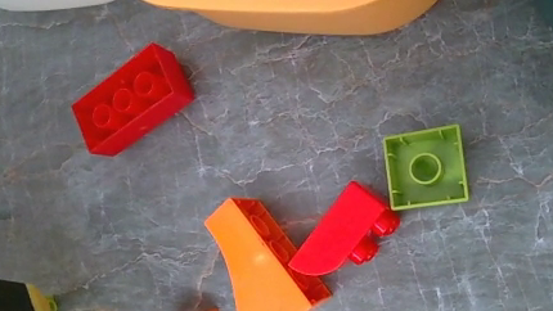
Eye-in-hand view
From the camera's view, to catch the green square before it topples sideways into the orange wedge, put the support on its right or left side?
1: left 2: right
1: left
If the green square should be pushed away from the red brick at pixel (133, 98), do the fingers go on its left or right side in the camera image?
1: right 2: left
2: left
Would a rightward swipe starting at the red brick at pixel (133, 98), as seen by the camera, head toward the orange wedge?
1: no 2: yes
2: yes
